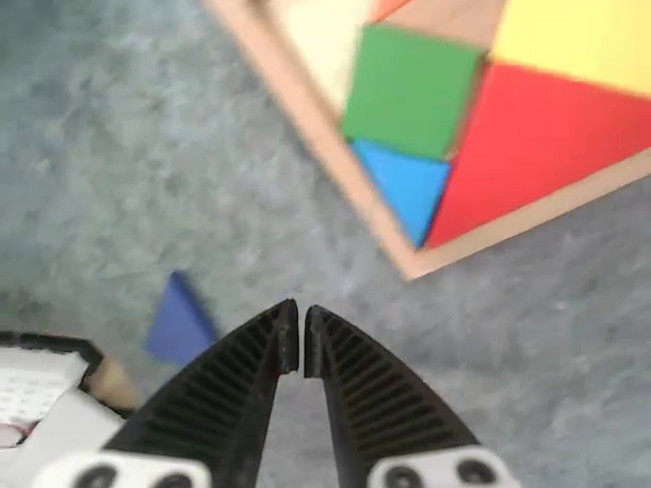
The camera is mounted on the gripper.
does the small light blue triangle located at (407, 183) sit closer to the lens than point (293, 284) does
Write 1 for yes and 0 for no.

1

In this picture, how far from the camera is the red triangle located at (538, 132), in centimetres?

14.8 cm

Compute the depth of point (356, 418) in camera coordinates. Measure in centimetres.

8.9 cm

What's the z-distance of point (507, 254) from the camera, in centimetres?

18.1 cm

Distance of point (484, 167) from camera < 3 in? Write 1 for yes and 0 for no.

0

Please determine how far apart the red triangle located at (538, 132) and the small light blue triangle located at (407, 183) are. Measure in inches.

1.7 in

